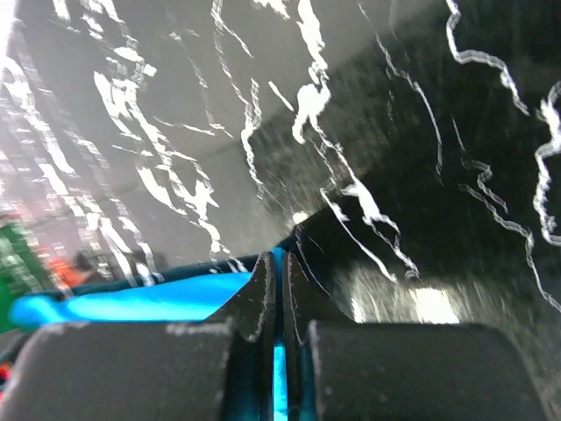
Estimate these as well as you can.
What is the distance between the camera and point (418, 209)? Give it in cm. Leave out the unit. 11.2
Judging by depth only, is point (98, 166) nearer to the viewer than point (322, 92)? No
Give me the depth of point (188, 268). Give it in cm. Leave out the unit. 21.6
